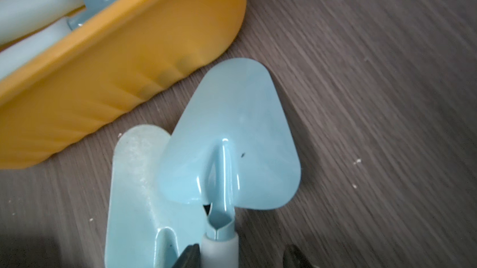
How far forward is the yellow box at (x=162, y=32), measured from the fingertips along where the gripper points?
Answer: Estimated 1.2 inches.
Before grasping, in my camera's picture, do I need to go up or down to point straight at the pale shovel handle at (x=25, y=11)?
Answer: Up.
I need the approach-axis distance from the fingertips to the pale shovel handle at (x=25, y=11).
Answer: Roughly 4.1 inches ahead of the tips.
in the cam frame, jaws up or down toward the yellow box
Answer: Up from the camera's view.
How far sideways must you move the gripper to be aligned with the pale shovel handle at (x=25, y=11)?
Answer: 6.4 inches left, roughly.
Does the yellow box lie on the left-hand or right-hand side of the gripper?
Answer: Left, no doubt.
